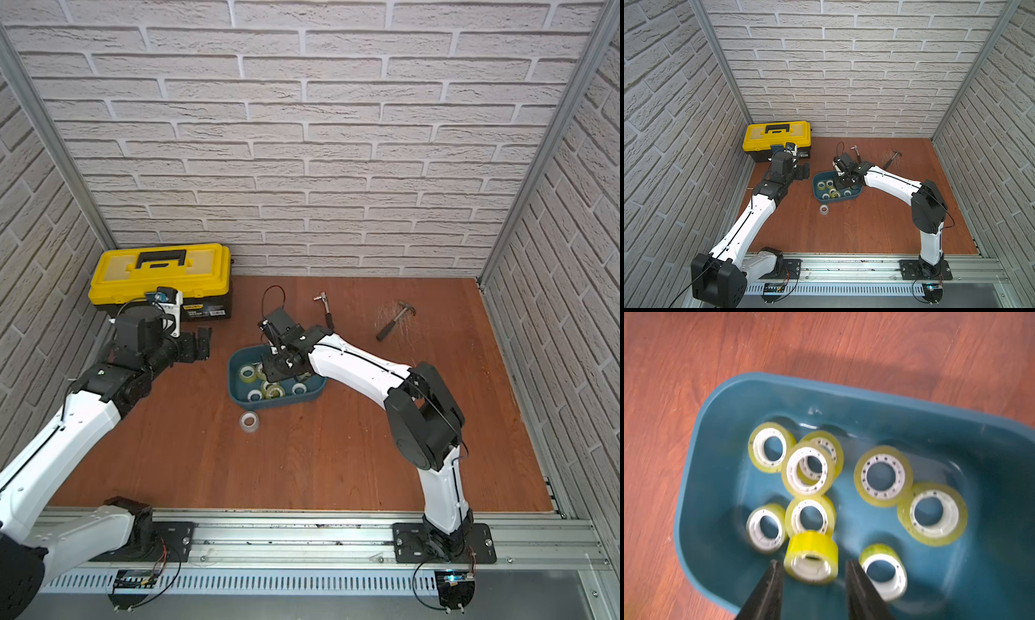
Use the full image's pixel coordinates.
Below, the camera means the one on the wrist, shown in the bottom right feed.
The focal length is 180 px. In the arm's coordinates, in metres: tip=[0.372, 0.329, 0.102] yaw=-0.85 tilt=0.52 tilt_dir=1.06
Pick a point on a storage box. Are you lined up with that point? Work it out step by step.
Storage box: at (1019, 477)
Going straight down, the gripper lands at: (833, 531)
Offset right in the picture ~ 0.123 m
Offset up in the picture ~ 0.048 m
Picture right, in the arm's axes = (cos(yaw), sin(yaw)) = (cos(-0.85), sin(-0.85)) = (0.660, -0.751)
Picture up, in the arm's axes = (-sin(yaw), cos(yaw)) = (0.751, 0.660)
Move = offset right * picture right + offset up * picture up = 0.123 * (0.660, -0.751) + 0.048 * (0.751, 0.660) = (0.117, -0.061) m
Target = tip + move = (0.372, 0.329) + (0.117, -0.061) = (0.489, 0.268) m
Distance to move = sqrt(0.117**2 + (-0.061)**2) = 0.132 m
Lined up (within 0.02 m)? 0.132 >= 0.02, so no
